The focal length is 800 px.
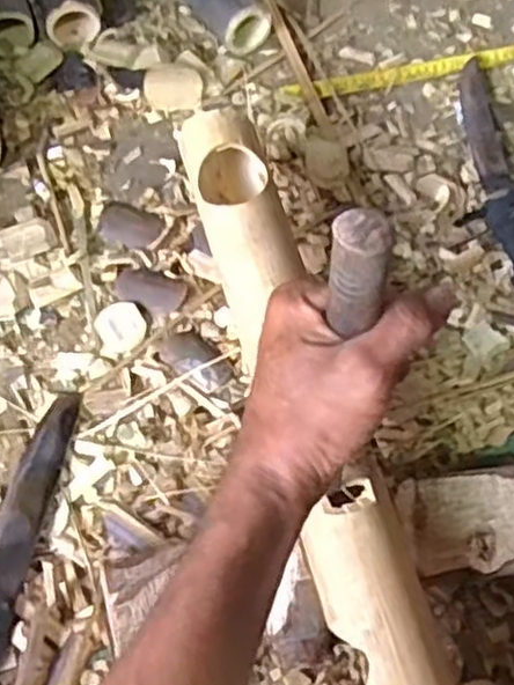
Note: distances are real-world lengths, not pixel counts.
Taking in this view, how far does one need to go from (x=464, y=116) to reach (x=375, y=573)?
1.544 feet

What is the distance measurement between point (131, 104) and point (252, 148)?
19.0cm

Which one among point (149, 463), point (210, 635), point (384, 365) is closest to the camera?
point (210, 635)

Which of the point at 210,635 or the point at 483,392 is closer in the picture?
the point at 210,635

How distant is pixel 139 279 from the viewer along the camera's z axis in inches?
27.12

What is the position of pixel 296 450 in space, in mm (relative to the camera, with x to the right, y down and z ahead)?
(18, 48, 362)

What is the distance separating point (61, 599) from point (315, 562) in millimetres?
188

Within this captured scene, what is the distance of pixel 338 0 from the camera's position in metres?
0.854

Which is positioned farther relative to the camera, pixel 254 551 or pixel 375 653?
pixel 375 653

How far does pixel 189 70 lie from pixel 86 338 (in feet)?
0.976

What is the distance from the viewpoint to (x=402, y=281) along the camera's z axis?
0.713 meters

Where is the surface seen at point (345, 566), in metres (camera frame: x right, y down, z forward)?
(0.055, 0.139, 0.514)

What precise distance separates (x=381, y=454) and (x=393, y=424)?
0.026 meters

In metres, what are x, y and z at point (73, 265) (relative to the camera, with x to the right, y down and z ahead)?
(-0.161, -0.068, 0.694)

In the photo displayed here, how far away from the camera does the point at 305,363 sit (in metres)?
0.367

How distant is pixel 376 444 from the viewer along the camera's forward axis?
0.653 m

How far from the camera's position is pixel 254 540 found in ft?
1.131

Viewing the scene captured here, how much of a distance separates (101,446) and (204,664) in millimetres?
328

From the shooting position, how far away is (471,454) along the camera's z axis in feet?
2.116

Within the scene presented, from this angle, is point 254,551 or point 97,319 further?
point 97,319

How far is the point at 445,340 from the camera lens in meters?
0.686

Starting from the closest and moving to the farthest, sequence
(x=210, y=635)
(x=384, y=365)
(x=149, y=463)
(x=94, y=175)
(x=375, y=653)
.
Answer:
1. (x=210, y=635)
2. (x=384, y=365)
3. (x=375, y=653)
4. (x=149, y=463)
5. (x=94, y=175)

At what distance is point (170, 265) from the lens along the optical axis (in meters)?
0.695
